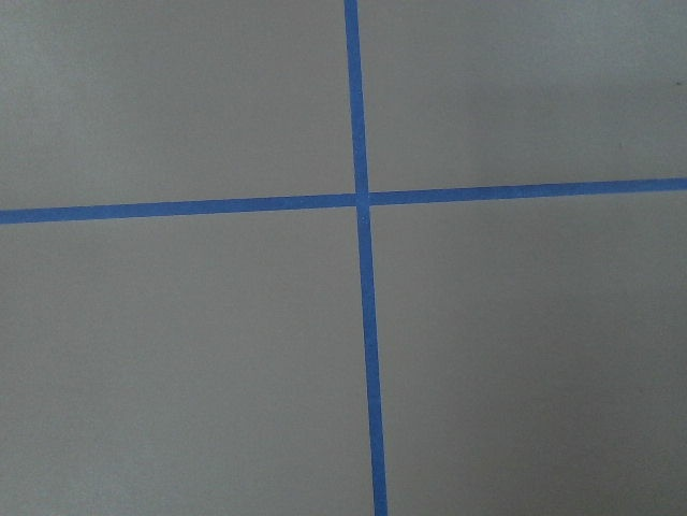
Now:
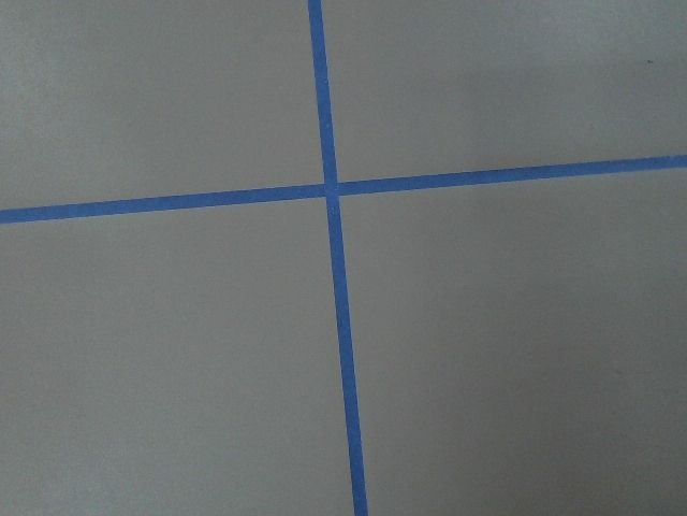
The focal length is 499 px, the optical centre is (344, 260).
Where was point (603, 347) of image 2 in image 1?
[625, 364]
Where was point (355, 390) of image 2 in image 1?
[380, 399]
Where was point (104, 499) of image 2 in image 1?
[127, 500]
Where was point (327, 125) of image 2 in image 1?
[360, 135]
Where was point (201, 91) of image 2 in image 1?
[236, 98]
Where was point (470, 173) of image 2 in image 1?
[499, 187]
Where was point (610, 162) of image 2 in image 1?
[637, 181]
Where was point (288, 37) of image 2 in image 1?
[324, 47]
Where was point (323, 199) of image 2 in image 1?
[354, 208]
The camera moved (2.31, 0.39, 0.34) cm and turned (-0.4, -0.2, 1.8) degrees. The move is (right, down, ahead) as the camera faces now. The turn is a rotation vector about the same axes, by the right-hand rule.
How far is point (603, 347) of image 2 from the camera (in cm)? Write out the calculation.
Same point in image 1: (625, 364)
Lens distortion: small
Without the rotation = (625, 364) rotated by (0.4, 0.2, -1.8) degrees = (630, 352)
Parallax in x = 630 - 603 = 27 px
Pixels from centre = 630 - 344 = 286 px
Depth = (focal length * move right - pixels from centre * move ahead) / parallax = (499 * 2.31 - 286 * 0.34) / 27 = (1152.69 - 97.24) / 27 = 1055.45 / 27 = 39.1 cm
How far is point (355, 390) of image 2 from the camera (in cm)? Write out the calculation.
Same point in image 1: (380, 399)
Lens distortion: small
Without the rotation = (380, 399) rotated by (0.4, 0.2, -1.8) degrees = (386, 394)
Parallax in x = 386 - 355 = 31 px
Pixels from centre = 386 - 344 = 42 px
Depth = (focal length * move right - pixels from centre * move ahead) / parallax = (499 * 2.31 - 42 * 0.34) / 31 = (1152.69 - 14.28) / 31 = 1138.41 / 31 = 36.7 cm
